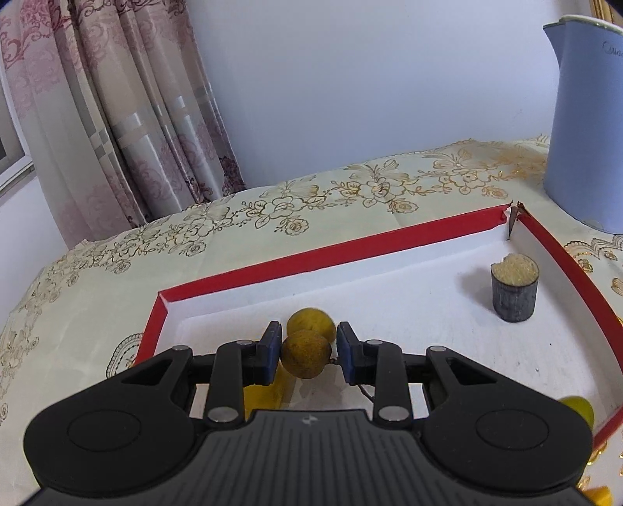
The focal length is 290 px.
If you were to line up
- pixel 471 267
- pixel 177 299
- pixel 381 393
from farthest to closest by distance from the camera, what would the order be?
pixel 177 299 → pixel 471 267 → pixel 381 393

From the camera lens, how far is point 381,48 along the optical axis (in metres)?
0.699

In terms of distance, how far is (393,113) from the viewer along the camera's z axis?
0.834 metres

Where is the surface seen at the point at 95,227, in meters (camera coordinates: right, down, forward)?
(-0.524, -0.077, 0.572)

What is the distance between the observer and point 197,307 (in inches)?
9.05

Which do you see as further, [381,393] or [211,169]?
[211,169]

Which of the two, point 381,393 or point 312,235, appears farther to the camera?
point 312,235

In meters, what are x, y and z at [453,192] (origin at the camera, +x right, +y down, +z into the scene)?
(0.167, -0.077, 0.302)

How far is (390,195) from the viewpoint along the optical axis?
1.044 feet

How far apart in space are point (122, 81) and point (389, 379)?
0.795 metres

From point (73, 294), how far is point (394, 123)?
37.83 inches

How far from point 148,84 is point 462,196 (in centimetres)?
80.8

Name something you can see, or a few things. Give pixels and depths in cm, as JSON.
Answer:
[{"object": "small round fruit", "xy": [306, 353], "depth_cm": 13.8}, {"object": "curtain", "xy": [116, 116], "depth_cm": 54.2}]

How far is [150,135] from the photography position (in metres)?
0.613

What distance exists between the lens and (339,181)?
0.367 metres

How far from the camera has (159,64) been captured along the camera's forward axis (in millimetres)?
633

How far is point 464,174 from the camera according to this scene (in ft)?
1.057

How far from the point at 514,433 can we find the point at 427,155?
0.416 m
